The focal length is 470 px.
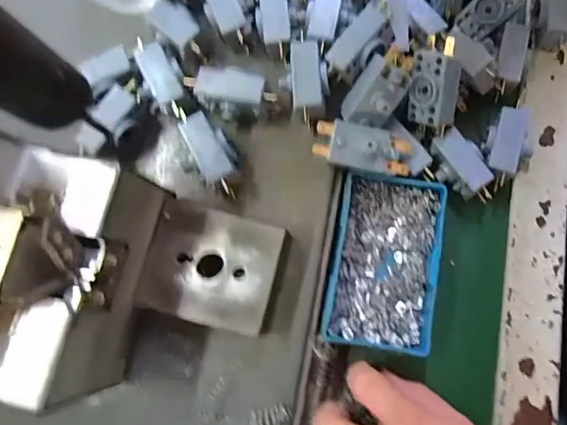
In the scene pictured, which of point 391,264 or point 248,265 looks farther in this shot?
point 391,264

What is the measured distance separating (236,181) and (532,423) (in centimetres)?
25.5

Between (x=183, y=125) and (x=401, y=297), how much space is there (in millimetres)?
189

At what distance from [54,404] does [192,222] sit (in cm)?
11.7

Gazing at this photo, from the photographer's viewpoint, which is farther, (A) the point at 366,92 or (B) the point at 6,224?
(A) the point at 366,92

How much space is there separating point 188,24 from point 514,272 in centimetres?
28.8

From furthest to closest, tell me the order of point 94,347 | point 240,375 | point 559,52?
1. point 559,52
2. point 240,375
3. point 94,347

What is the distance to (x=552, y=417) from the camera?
0.971 ft

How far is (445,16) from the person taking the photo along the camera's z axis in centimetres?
33.4

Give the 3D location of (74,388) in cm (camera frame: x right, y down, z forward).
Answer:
(-10.8, 9.2, 26.5)

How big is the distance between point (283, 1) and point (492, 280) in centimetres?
25.0

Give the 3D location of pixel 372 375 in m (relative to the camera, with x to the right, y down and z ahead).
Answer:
(0.055, 0.099, 0.287)

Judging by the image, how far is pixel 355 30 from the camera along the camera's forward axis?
304mm

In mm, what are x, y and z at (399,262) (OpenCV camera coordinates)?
(84, 35, 328)

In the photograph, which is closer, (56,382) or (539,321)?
(56,382)

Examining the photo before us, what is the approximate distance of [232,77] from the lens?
0.318m

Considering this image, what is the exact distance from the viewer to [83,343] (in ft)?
0.859

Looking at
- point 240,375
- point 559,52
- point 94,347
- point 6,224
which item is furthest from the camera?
point 559,52

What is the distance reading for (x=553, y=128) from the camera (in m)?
0.330

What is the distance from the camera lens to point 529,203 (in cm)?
32.2

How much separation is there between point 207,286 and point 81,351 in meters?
0.073

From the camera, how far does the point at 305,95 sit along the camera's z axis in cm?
30.8

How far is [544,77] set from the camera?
13.38 inches
